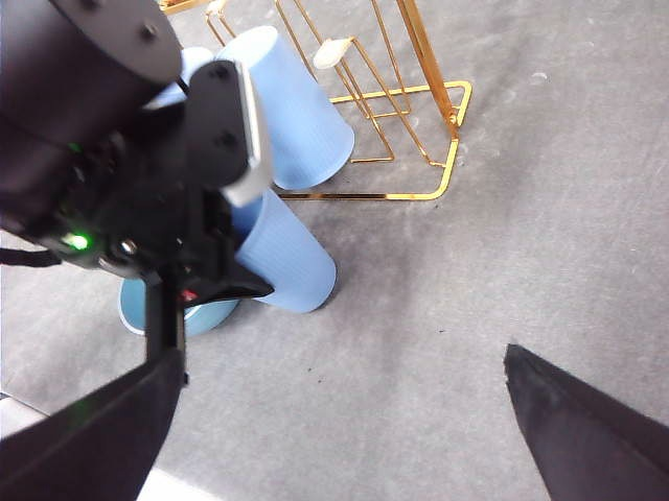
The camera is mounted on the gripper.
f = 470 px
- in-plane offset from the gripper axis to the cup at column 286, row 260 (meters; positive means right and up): -0.037, -0.047
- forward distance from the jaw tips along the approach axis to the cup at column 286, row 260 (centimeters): 18.1
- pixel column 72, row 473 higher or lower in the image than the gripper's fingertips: lower
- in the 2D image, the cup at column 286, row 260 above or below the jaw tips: above
